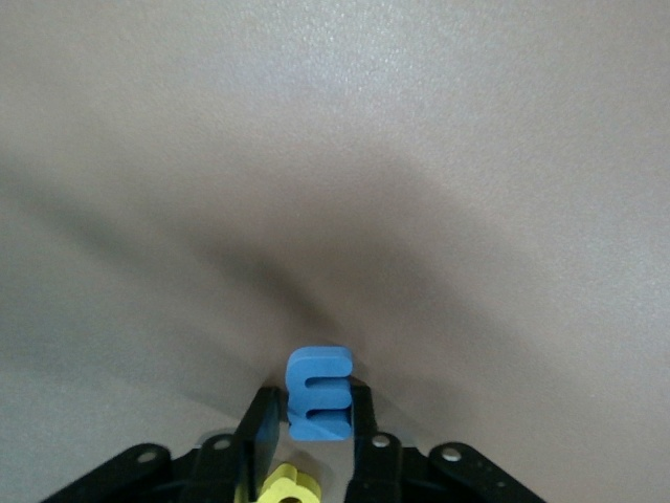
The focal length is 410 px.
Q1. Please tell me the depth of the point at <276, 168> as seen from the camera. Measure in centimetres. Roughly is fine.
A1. About 13 centimetres

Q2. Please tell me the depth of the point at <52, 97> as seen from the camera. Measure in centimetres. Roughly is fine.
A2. About 13 centimetres

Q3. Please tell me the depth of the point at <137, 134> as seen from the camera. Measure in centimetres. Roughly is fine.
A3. About 13 centimetres

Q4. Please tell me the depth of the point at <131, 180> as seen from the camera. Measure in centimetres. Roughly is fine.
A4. About 13 centimetres

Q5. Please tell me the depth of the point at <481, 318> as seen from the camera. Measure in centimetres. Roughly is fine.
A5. About 15 centimetres

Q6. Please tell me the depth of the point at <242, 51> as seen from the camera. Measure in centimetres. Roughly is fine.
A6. About 12 centimetres

